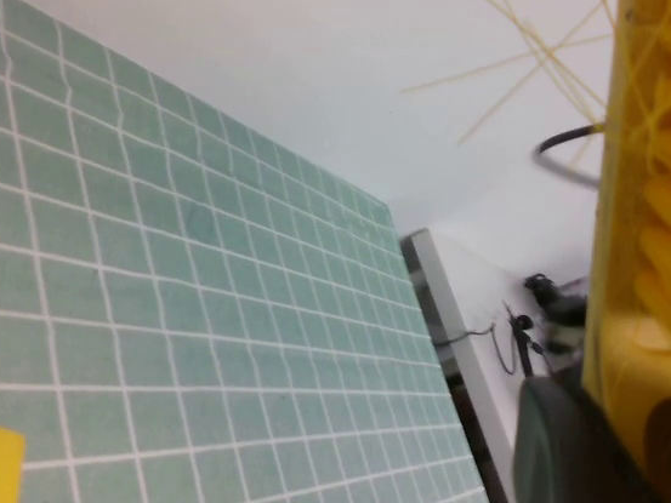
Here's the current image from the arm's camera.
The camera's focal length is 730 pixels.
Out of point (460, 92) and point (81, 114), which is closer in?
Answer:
point (81, 114)
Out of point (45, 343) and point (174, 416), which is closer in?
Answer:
point (45, 343)
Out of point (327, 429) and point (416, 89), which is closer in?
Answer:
point (327, 429)
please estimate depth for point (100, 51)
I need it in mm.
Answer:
552
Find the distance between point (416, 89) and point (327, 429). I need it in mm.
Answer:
343
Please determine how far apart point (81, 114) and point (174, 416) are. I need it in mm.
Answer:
213
